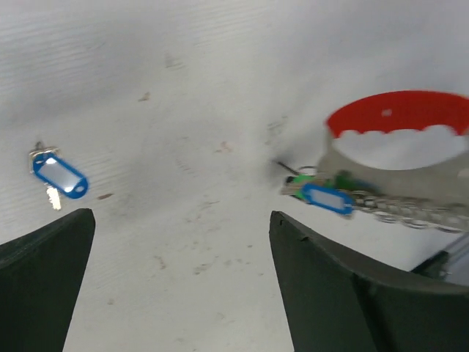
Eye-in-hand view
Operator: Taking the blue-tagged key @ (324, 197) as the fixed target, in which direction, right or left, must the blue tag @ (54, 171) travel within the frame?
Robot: right
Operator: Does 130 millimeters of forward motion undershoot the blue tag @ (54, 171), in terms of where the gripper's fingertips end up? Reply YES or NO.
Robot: NO
